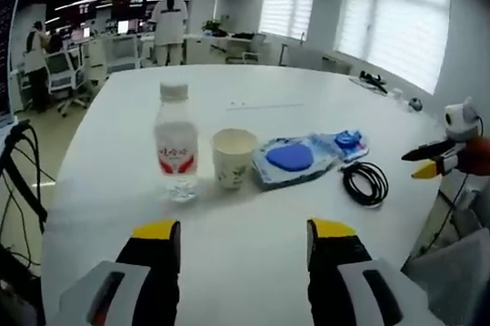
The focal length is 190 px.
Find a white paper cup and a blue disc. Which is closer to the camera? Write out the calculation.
White paper cup: at (234, 145), depth: about 28.3 cm
Blue disc: at (295, 157), depth: about 38.6 cm
Compare the depths: 28.3 < 38.6
Closer to the camera: white paper cup
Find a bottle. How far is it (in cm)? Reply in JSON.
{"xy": [175, 132], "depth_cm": 20.7}
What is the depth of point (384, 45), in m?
1.878
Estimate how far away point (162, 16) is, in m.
2.077
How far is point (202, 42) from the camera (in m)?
2.906
